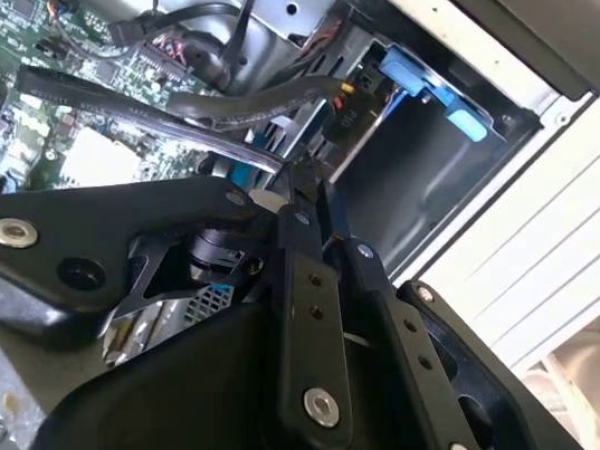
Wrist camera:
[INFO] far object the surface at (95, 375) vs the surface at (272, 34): surface at (272, 34)
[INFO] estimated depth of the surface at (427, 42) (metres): 0.16
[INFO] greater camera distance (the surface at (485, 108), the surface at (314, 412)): surface at (485, 108)
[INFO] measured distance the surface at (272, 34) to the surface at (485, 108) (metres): 0.17
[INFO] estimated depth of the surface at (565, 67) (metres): 0.15
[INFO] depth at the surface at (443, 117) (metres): 0.24
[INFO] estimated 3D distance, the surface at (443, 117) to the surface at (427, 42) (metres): 0.09
